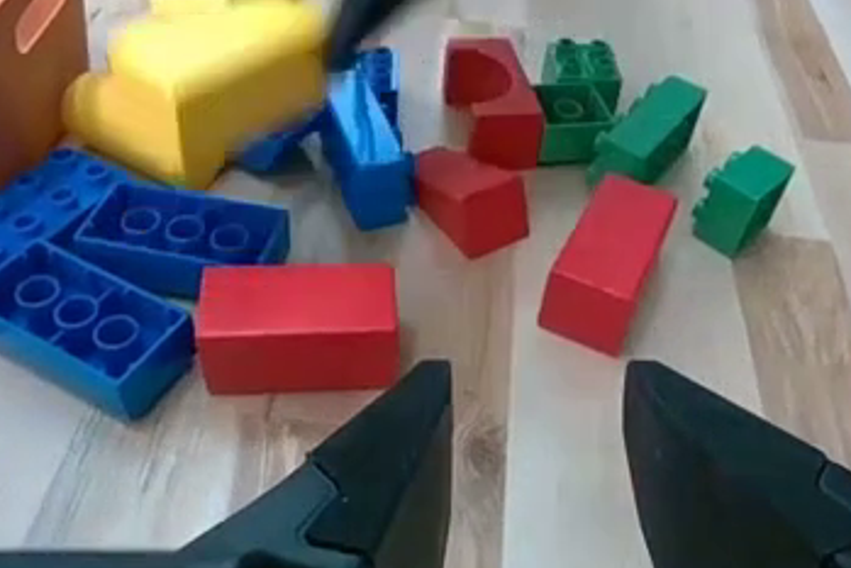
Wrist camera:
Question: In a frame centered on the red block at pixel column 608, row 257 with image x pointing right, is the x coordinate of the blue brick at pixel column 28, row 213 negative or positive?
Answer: Negative

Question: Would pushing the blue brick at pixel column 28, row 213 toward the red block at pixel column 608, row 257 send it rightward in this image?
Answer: Yes

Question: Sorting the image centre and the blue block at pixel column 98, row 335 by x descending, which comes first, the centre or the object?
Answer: The centre

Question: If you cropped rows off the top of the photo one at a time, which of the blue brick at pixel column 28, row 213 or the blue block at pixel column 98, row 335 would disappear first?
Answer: The blue brick

